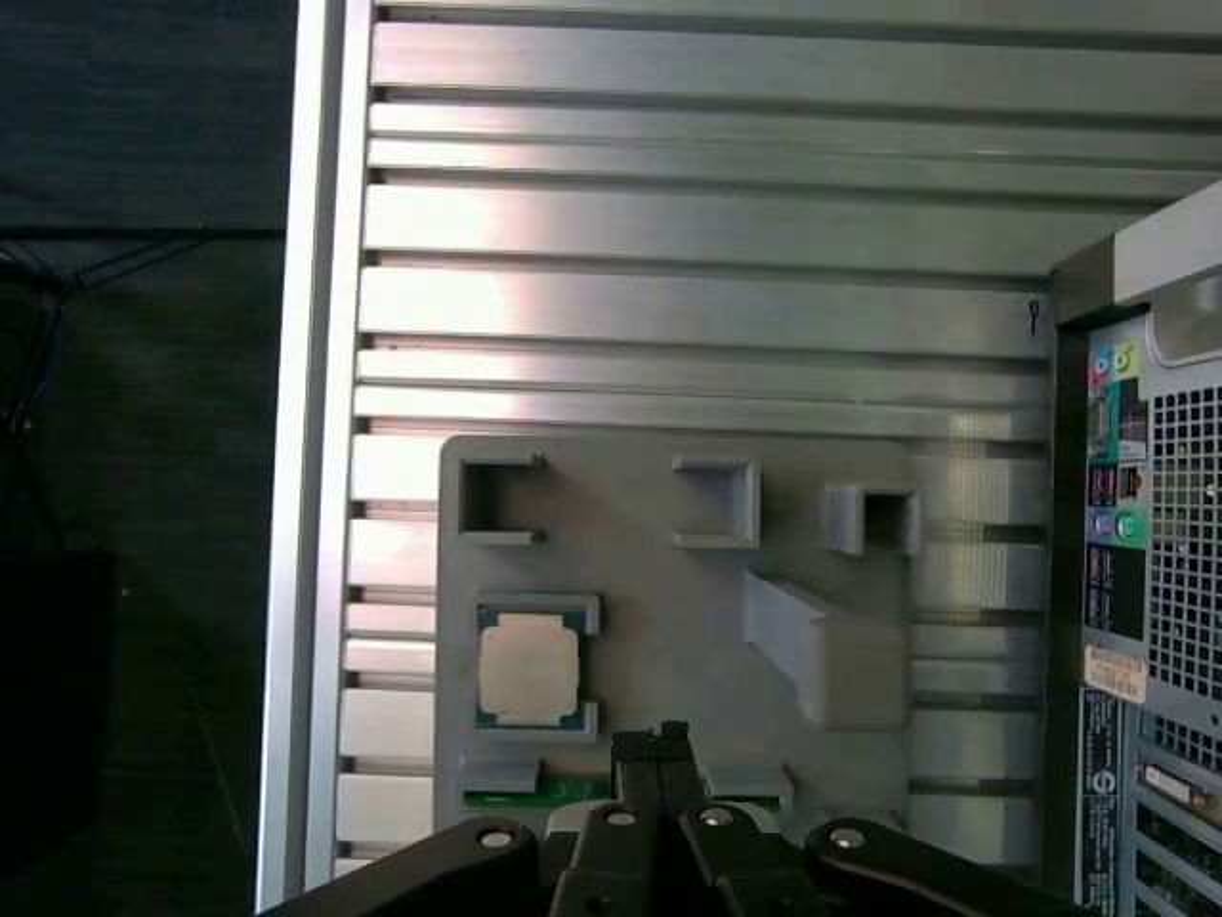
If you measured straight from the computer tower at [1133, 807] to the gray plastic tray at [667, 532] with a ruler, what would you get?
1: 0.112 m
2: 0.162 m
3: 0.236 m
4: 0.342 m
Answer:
3
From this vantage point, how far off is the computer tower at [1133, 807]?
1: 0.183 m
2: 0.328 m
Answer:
2
